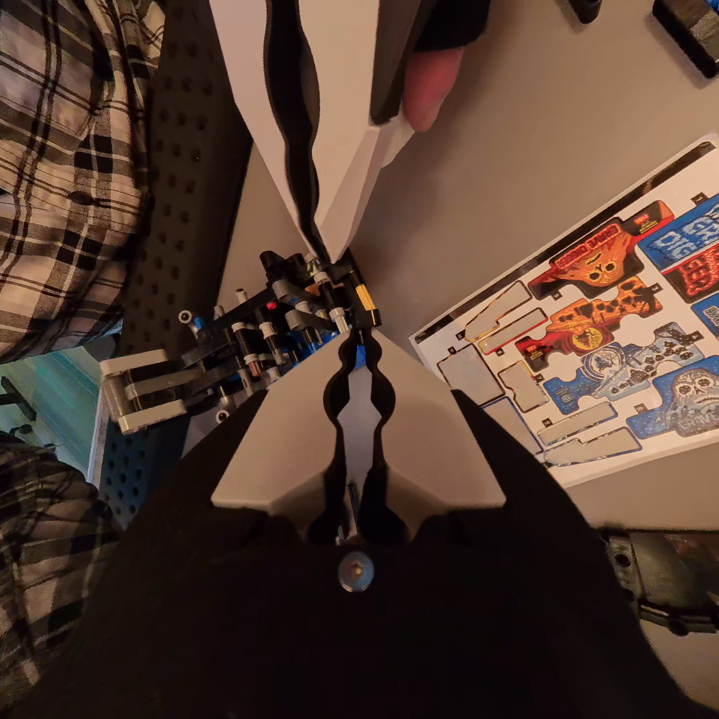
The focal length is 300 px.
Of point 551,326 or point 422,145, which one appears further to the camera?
point 422,145

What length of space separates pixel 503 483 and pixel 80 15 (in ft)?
1.190

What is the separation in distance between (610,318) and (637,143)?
0.242 feet

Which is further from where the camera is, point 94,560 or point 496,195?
point 94,560

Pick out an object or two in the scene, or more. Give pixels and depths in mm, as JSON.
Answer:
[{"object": "yellow axle", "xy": [364, 304], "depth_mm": 150}, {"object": "assembly", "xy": [232, 351], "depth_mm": 170}]

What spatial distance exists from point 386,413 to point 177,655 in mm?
74

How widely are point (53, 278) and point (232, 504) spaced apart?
0.900 feet

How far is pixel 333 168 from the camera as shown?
106 mm

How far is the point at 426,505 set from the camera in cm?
6.5

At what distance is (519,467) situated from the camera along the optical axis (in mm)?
71

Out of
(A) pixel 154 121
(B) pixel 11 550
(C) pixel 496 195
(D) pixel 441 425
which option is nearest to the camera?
(D) pixel 441 425

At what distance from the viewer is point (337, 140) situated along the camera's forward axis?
0.100 metres

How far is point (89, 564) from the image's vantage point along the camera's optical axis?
0.657ft

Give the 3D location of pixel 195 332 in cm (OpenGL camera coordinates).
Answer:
(-9.6, 1.6, -17.9)

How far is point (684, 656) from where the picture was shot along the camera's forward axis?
0.134 m

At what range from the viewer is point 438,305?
0.567 ft

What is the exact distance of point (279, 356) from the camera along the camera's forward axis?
0.163 metres

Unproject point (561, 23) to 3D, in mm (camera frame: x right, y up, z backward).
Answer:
(91, 152, -138)
